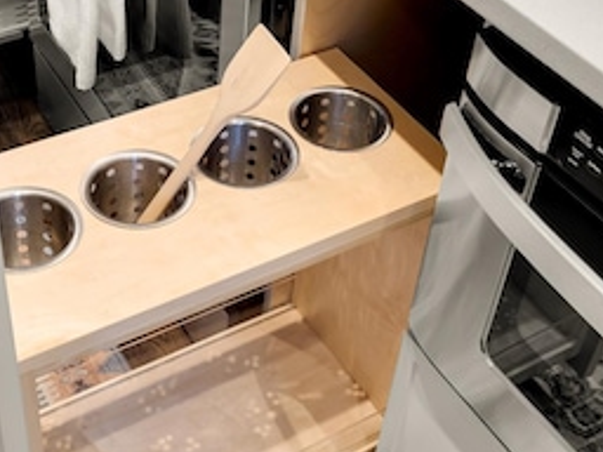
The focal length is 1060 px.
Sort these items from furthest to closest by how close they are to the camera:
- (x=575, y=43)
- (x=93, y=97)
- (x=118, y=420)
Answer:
(x=93, y=97) > (x=118, y=420) > (x=575, y=43)

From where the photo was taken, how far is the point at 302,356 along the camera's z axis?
142 centimetres

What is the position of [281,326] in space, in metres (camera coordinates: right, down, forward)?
(-0.03, 0.14, 1.46)

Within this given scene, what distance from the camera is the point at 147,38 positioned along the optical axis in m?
1.36

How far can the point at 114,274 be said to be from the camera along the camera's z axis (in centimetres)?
86

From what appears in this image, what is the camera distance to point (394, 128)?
106cm

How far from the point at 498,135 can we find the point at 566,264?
4.8 inches

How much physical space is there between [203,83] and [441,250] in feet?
1.36

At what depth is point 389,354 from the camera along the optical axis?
128 cm

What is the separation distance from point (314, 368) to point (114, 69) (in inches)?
20.0

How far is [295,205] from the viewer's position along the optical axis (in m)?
0.95

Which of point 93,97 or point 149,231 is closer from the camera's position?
point 149,231

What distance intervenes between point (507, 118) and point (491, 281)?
0.17 metres

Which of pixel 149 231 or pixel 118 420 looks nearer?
pixel 149 231

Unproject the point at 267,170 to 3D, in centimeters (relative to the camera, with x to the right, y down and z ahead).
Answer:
(-4, -6, 110)

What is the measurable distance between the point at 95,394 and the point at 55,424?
7cm

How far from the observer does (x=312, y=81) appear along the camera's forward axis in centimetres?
109

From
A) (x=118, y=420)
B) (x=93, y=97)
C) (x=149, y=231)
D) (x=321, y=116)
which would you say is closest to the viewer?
(x=149, y=231)

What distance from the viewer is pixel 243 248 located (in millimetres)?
905

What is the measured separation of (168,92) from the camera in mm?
1382

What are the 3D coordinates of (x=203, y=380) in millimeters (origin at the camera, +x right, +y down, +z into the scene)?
(-128, 199, 1388)

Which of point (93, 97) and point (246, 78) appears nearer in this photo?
point (246, 78)

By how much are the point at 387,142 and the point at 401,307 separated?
238mm
